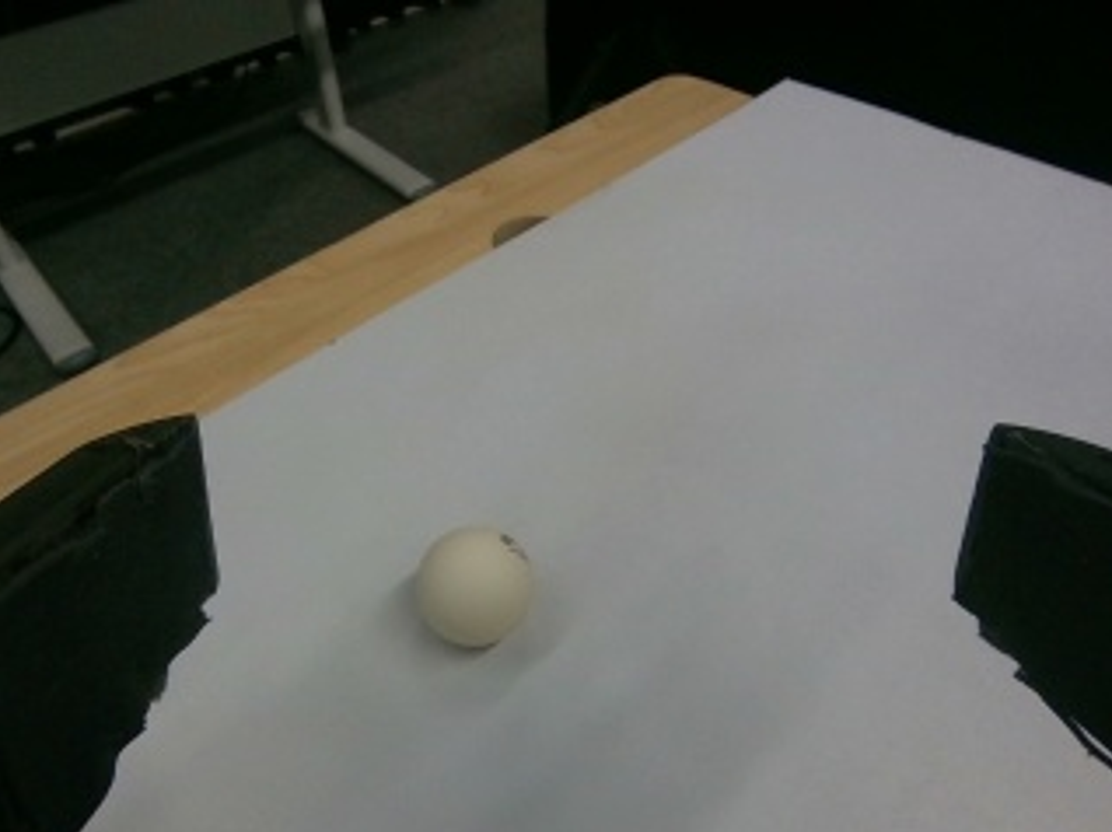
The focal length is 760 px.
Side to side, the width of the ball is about 3.9 centimeters.
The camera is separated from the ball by 24.1 centimeters.
